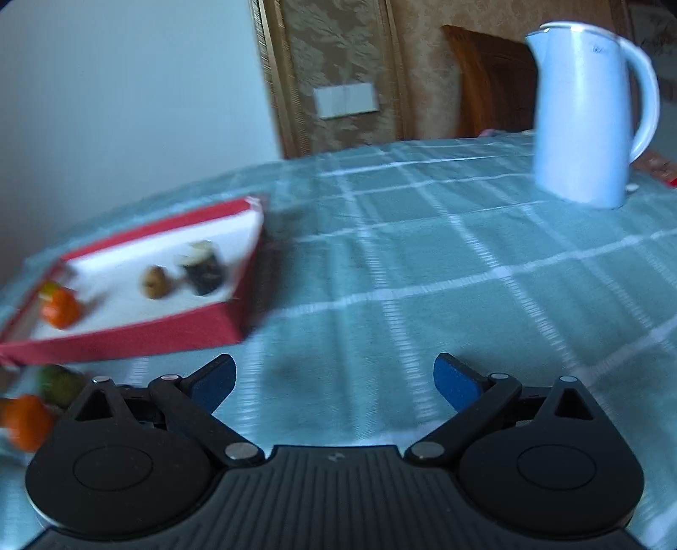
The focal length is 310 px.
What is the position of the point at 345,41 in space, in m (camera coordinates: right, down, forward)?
(0.030, -0.673, 0.699)

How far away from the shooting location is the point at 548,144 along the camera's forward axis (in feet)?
0.991

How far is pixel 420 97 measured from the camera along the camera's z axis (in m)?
0.907

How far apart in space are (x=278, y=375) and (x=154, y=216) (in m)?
0.453

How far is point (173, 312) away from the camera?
234 mm

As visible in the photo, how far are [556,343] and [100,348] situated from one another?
0.304m

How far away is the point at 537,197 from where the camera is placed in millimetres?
315

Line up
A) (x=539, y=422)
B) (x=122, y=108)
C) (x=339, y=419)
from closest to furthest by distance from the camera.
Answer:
1. (x=539, y=422)
2. (x=339, y=419)
3. (x=122, y=108)

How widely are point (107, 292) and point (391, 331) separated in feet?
0.967

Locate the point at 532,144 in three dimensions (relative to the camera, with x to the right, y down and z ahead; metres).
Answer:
(0.434, -0.303, 0.551)

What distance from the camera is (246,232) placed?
1.077ft

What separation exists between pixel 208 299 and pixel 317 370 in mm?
123

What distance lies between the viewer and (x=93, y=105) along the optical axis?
594 mm

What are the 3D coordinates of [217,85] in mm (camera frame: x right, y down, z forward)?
(-328, -549, 717)

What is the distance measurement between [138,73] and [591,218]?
3.389ft

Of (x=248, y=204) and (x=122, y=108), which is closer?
(x=248, y=204)

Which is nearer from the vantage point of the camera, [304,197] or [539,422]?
[539,422]

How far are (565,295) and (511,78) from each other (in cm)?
115.0

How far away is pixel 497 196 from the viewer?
326 mm

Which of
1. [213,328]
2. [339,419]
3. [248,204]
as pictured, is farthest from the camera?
[248,204]

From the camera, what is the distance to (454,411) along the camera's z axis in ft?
0.439

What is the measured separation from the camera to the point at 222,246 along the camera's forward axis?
1.025ft

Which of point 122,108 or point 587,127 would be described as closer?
point 587,127
